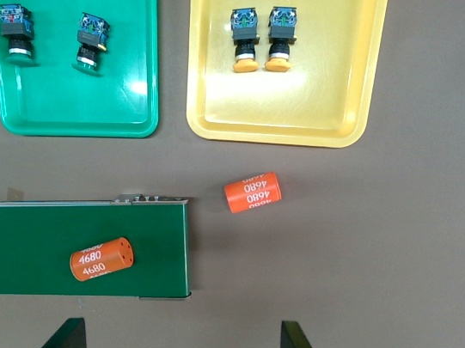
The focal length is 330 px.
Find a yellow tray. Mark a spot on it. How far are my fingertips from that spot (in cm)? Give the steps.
Where the fingertips would meet: pixel (186, 328), depth: about 16.4 cm
Yellow tray: pixel (312, 105), depth: about 51.0 cm
Ahead = object depth - fingertip depth = 51.0 - 16.4 = 34.6 cm
Right of the fingertips: about 17.1 cm
Down from the fingertips: about -21.7 cm
Straight-line distance = sqrt(ahead^2 + right^2 + down^2) = sqrt(34.6^2 + 17.1^2 + (-21.7)^2) = 44.3 cm
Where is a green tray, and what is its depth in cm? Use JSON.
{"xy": [46, 99], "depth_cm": 53.0}
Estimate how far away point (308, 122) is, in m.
0.517
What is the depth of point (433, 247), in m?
0.547
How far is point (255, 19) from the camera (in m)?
0.454
